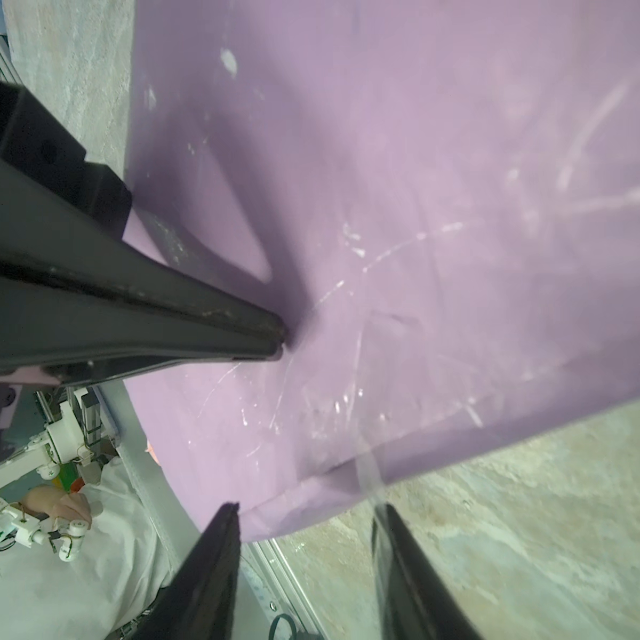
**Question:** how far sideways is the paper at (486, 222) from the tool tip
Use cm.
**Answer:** 2.3 cm to the right

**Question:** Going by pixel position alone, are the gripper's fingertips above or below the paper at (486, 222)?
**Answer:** below

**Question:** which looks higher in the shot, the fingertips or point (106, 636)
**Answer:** the fingertips

